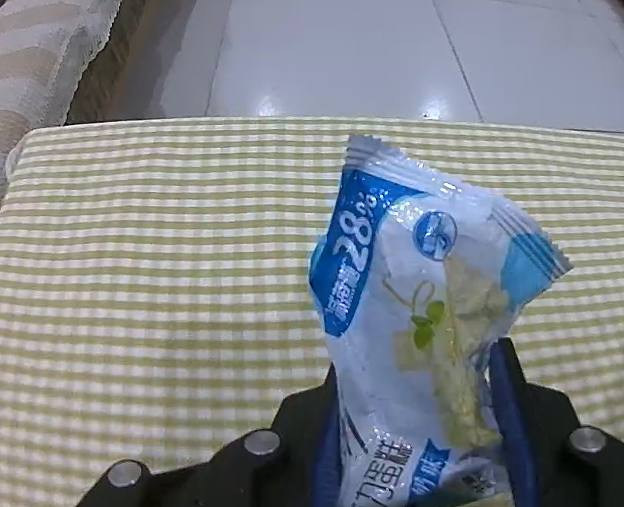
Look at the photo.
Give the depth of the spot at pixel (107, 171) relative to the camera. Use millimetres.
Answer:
289 mm, roughly.
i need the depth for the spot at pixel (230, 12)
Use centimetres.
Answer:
Approximately 115.7 cm.
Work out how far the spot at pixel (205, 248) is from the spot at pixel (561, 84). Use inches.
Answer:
Looks like 44.2 in.
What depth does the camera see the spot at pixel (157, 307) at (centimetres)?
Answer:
Roughly 24.3 cm.
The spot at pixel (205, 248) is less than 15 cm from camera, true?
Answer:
No.
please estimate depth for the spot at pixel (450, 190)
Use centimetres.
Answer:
10.7 cm or so.
